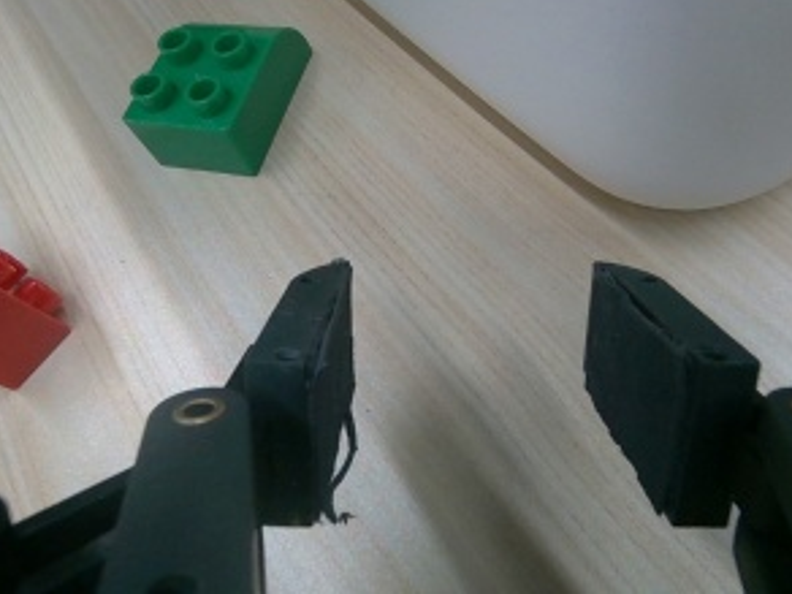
Operator: How far should the jaws open to grab the green brick (centimetres)? Round it. Write numbers in words.
Robot: four centimetres
